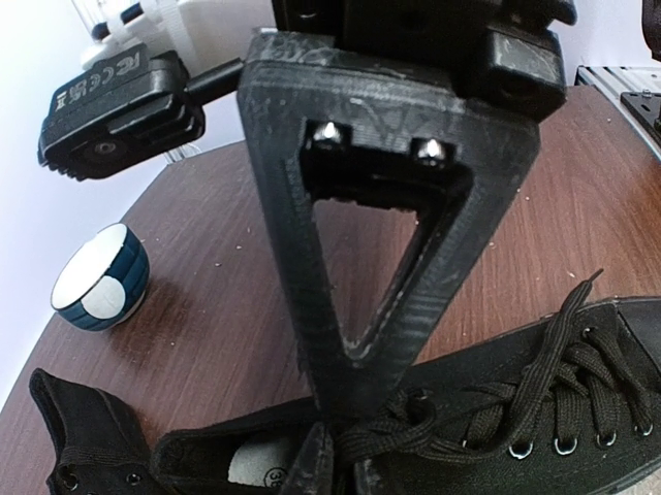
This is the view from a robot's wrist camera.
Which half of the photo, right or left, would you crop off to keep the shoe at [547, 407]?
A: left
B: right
A
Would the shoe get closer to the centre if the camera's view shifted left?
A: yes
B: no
B
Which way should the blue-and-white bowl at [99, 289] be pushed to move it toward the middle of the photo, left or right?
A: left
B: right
B
